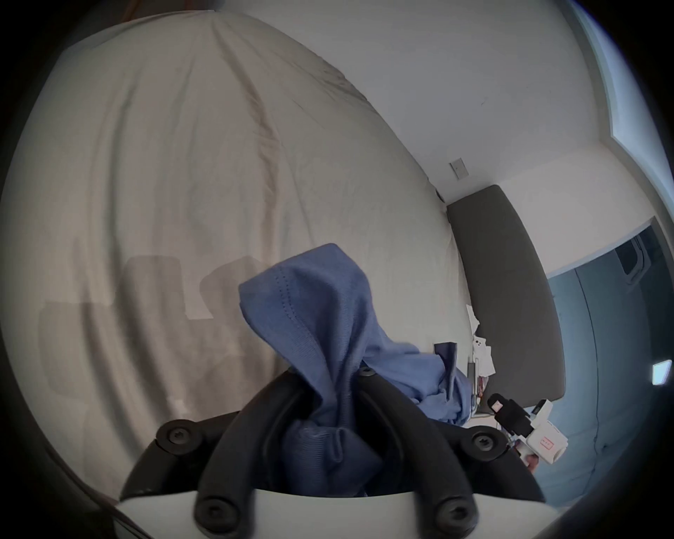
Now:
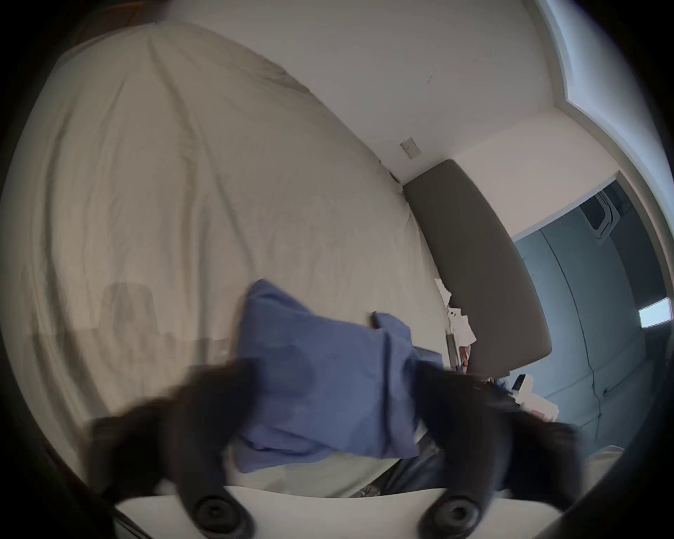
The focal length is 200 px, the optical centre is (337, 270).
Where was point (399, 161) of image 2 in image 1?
[446, 181]
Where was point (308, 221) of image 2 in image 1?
[369, 236]
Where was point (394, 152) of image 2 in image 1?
[443, 171]
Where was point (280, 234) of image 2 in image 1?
[347, 247]
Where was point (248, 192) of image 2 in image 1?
[321, 201]
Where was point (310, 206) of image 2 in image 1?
[371, 221]
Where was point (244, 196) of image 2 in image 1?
[318, 205]
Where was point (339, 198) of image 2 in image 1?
[394, 216]
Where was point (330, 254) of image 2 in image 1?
[385, 271]
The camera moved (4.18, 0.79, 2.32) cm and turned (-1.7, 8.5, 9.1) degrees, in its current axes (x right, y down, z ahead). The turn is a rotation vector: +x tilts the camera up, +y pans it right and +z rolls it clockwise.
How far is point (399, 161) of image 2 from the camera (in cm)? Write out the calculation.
Match in image 1: (446, 181)
Lens distortion: too large to triangulate
Estimated depth ≈ 134.3 cm
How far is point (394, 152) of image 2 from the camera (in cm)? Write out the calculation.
Match in image 1: (443, 171)
Lens distortion: too large to triangulate
Estimated depth ≈ 127.1 cm
